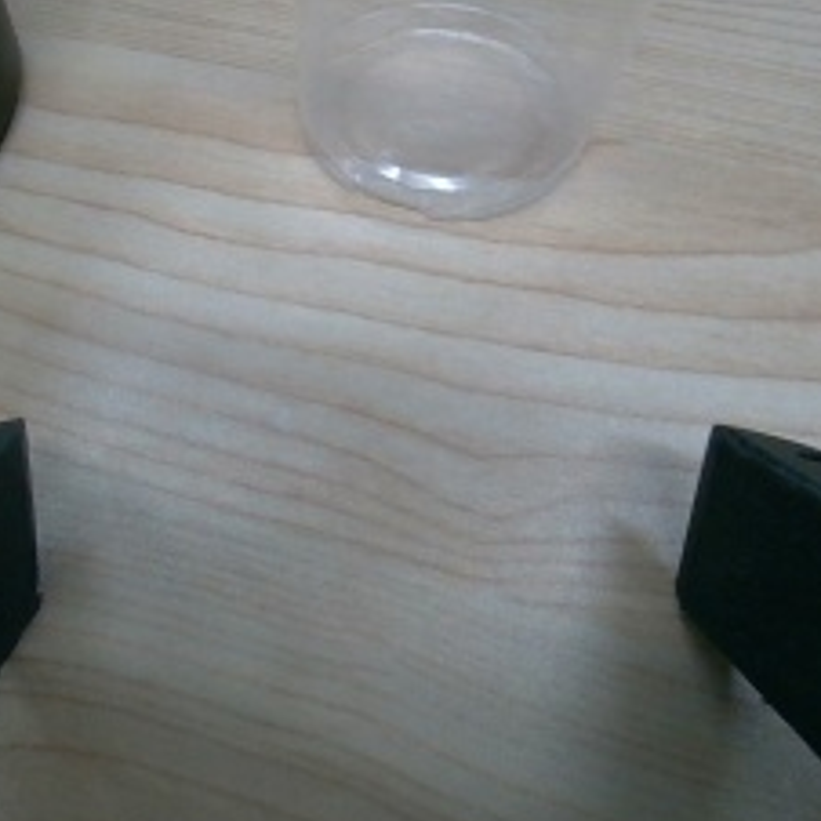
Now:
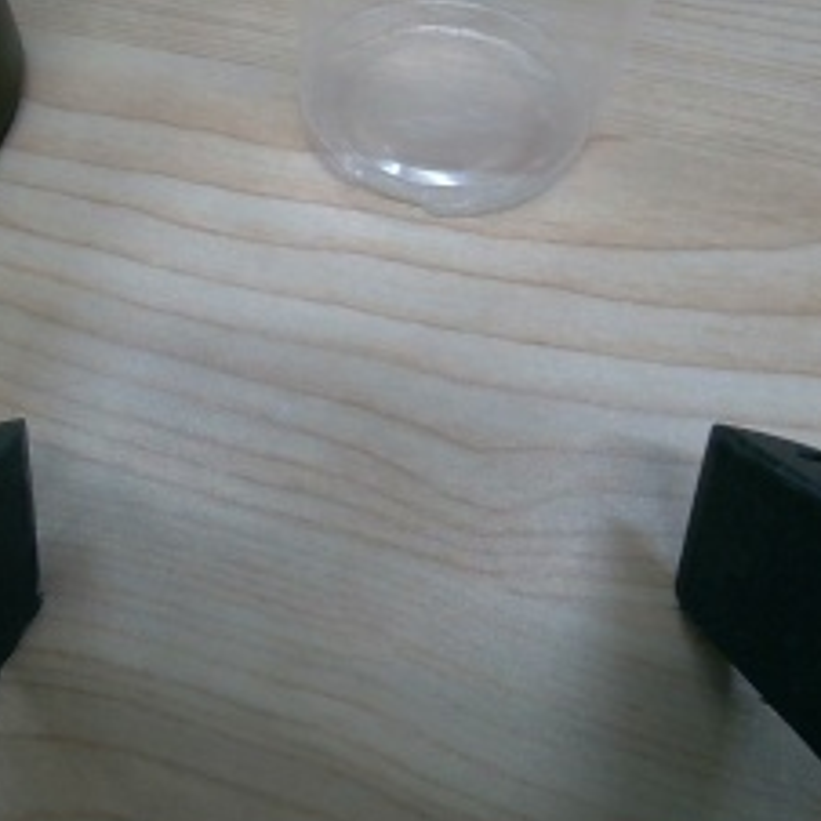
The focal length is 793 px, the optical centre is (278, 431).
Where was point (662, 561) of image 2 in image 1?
[664, 568]
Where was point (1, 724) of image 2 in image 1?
[0, 735]
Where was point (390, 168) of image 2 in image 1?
[389, 172]
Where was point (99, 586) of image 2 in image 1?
[98, 595]
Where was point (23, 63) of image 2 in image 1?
[21, 67]
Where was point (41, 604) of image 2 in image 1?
[40, 608]
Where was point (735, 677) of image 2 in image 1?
[737, 684]
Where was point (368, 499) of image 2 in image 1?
[368, 507]
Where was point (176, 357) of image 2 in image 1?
[175, 364]
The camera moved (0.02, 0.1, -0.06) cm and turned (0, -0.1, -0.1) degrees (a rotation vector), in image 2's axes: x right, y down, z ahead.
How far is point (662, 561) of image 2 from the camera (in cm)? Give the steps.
Same point in image 1: (664, 568)
Lens distortion: small
Corrected for the turn = (664, 568) rotated by (0, 0.1, 0.1) degrees = (665, 569)
Shift in y = 569 - 561 = 8 px, too small to triangulate
Depth ≈ 10.1 cm
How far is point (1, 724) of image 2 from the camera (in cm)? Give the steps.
Same point in image 1: (0, 735)
Lens distortion: small
Corrected for the turn = (0, 735) rotated by (0, 0.1, 0.1) degrees = (1, 734)
Shift in y = 734 - 724 = 10 px
Pixels from centre = 734 - 431 = 303 px
Depth = (focal length · move down - pixels from centre · move ahead) / shift = (793 · 0.1 - 303 · (-0.06)) / 10 = (79.3 - (-18.18)) / 10 = 97.48 / 10 = 9.7 cm
